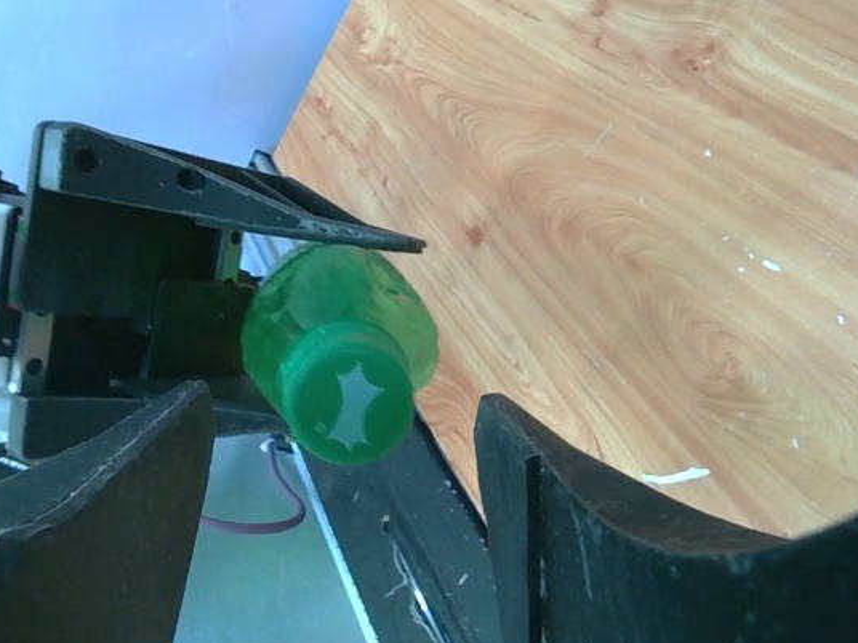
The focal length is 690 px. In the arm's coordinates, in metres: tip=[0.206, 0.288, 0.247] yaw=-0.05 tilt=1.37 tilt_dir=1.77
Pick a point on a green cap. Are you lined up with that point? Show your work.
Green cap: at (344, 383)
Where the gripper would land, going straight down: (360, 402)
Gap right in the image ≈ -0.002 m
Gap up in the image ≈ 0.005 m
Image right, in the arm's axes = (cos(yaw), sin(yaw)) = (cos(-0.05), sin(-0.05)) = (0.999, -0.050)
Image up, in the arm's axes = (-sin(yaw), cos(yaw)) = (0.050, 0.999)
Move = gap right · image right + gap up · image up = -0.002 · (0.999, -0.050) + 0.005 · (0.050, 0.999) = (-0.002, 0.005) m
Target = tip + move = (0.206, 0.288) + (-0.002, 0.005) = (0.204, 0.293) m
Length of the move = √((-0.002)² + 0.005²) = 0.005 m
Lined up (within 0.02 m)? 0.005 < 0.02, so yes
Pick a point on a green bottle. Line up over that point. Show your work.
Green bottle: at (340, 331)
Where the gripper would land, going straight down: (360, 402)
Gap right in the image ≈ -0.003 m
Gap up in the image ≈ 0.017 m
Image right, in the arm's axes = (cos(yaw), sin(yaw)) = (cos(-0.05), sin(-0.05)) = (0.999, -0.050)
Image up, in the arm's axes = (-sin(yaw), cos(yaw)) = (0.050, 0.999)
Move = gap right · image right + gap up · image up = -0.003 · (0.999, -0.050) + 0.017 · (0.050, 0.999) = (-0.002, 0.017) m
Target = tip + move = (0.206, 0.288) + (-0.002, 0.017) = (0.204, 0.305) m
Length of the move = √((-0.002)² + 0.017²) = 0.017 m
Lined up before the move (within 0.02 m)? 0.017 < 0.02, so yes
